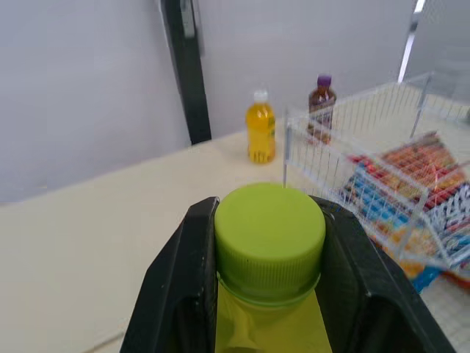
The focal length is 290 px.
### Quick check: width of the bottle located at (260, 115), in centimeters? Format: JSON
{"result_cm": 5.8}

### What is the real-world size of the bottle located at (260, 115) at its longest, in centimeters? Format: JSON
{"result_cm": 15.8}

### What's the depth to the bottle located at (260, 115), in centimeters? Format: JSON
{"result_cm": 58.0}

